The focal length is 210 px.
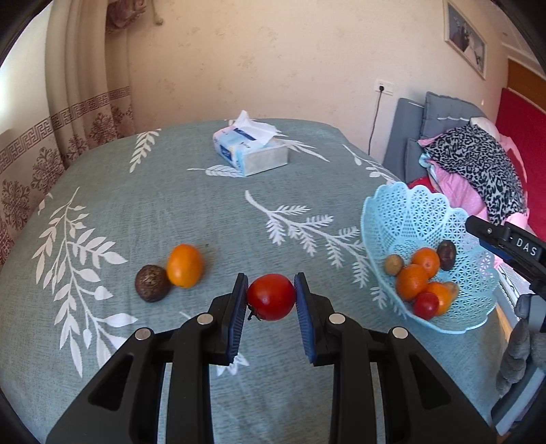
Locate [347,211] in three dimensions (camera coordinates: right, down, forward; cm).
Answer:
(11.3, -2.1, 29.6)

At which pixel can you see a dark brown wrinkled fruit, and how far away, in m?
[152, 283], 0.171 m

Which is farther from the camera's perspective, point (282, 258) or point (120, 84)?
point (120, 84)

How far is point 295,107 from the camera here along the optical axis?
41.66 inches

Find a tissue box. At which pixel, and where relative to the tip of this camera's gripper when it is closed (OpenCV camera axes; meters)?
(249, 152), offset (-0.033, -0.149, 0.184)

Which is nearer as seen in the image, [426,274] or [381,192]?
[426,274]

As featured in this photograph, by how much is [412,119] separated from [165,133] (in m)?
1.559

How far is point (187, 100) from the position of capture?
34.73 inches

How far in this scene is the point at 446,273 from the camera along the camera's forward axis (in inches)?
8.14

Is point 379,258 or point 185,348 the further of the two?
point 379,258

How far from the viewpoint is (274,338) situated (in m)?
0.164

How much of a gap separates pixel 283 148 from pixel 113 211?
301mm

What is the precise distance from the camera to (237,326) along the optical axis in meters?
0.084

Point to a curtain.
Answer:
(31, 143)

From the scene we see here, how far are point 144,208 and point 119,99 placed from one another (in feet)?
2.968

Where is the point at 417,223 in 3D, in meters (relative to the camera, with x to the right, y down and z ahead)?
(0.215, -0.003, 0.255)

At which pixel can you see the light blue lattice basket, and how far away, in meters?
(403, 212), 0.259 meters

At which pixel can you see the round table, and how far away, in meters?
(171, 191), 0.298 meters

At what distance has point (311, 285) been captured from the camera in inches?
8.08

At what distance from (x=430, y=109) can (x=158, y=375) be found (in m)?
1.708

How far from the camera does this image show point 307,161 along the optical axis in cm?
38.8

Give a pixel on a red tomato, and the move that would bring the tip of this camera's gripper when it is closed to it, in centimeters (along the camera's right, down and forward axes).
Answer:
(271, 296), offset (0.1, 0.2, -2.4)

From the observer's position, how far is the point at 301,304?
0.327 ft
